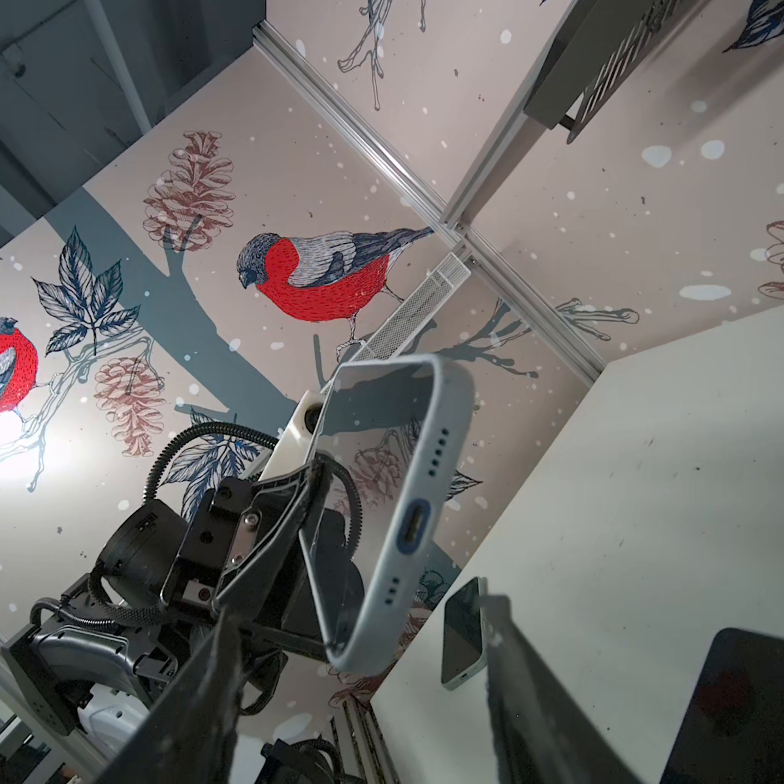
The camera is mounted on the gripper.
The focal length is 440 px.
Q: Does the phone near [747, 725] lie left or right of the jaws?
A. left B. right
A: B.
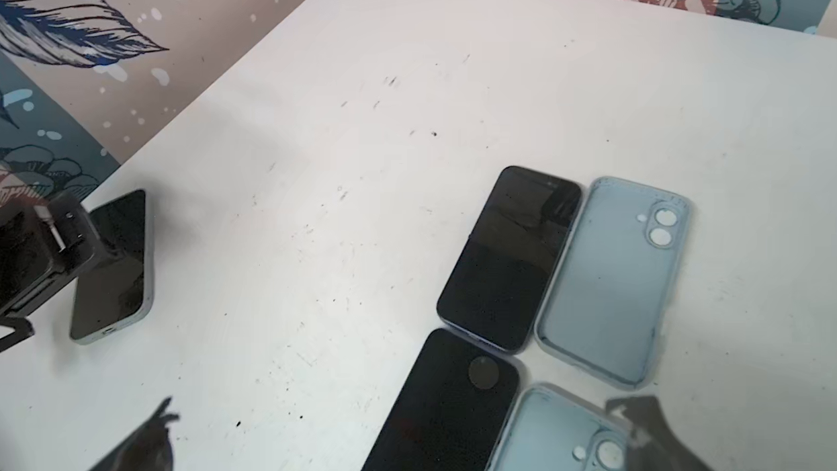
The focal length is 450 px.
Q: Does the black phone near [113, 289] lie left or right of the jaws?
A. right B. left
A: B.
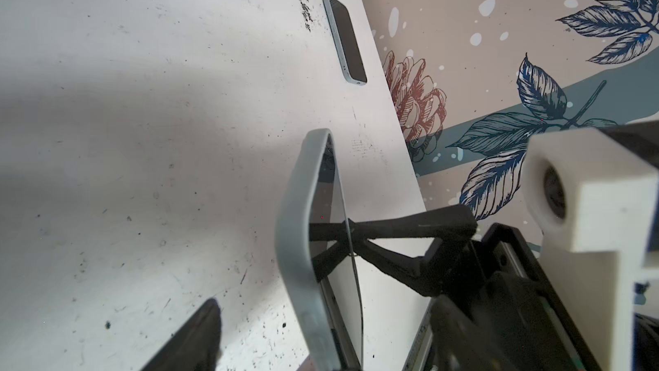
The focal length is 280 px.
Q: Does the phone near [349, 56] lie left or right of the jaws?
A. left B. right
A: B.
